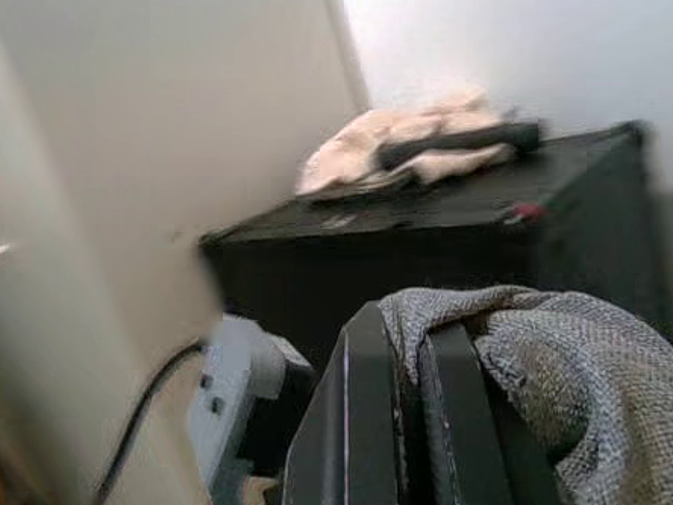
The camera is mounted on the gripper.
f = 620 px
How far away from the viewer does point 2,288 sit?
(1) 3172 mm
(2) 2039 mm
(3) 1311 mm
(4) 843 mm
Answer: 4
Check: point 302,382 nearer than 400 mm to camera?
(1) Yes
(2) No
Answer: 1
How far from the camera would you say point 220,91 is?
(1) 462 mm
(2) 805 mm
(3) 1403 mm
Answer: 2
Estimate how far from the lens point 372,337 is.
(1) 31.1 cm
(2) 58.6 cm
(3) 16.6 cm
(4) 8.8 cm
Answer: 4
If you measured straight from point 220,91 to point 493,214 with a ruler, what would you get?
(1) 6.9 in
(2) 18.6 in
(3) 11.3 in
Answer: 2
